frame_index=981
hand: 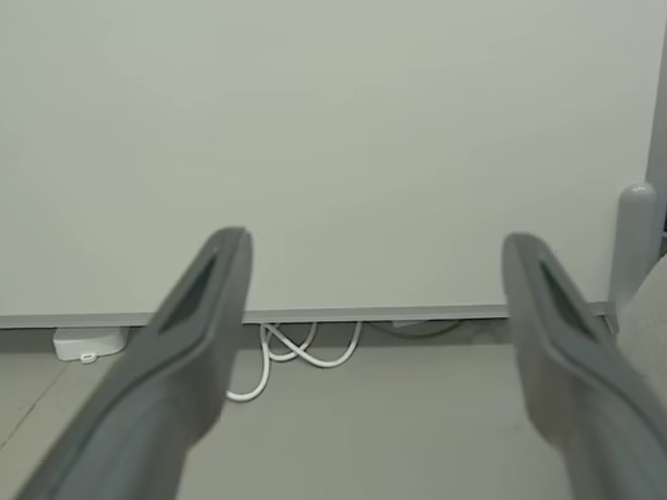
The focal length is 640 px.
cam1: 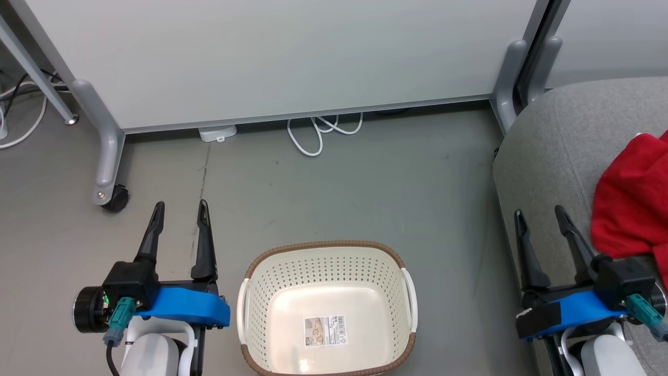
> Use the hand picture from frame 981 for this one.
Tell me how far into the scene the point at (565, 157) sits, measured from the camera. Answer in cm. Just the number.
67.4
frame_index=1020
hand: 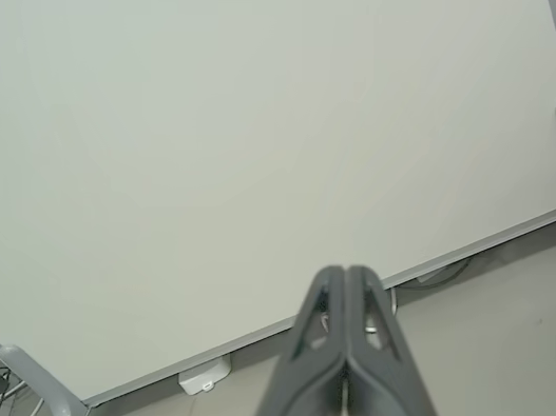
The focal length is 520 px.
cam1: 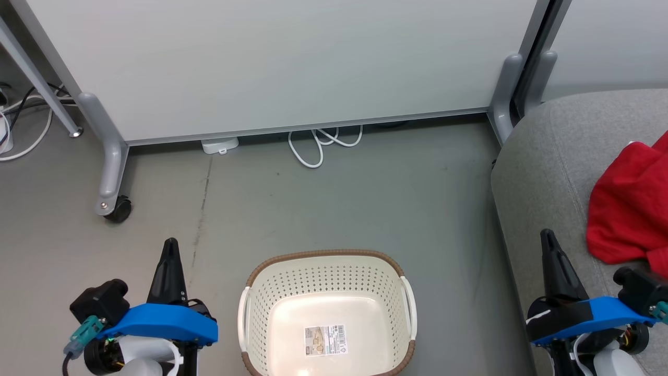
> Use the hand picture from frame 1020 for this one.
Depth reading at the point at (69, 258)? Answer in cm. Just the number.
81.7
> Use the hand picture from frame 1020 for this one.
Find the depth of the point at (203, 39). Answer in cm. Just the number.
64.9
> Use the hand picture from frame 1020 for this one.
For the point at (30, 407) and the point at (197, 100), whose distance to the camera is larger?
point at (30, 407)
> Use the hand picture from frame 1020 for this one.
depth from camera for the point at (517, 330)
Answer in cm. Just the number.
67.3
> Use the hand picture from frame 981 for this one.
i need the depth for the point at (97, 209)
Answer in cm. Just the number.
78.3
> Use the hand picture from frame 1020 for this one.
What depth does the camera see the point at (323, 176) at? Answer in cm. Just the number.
71.9
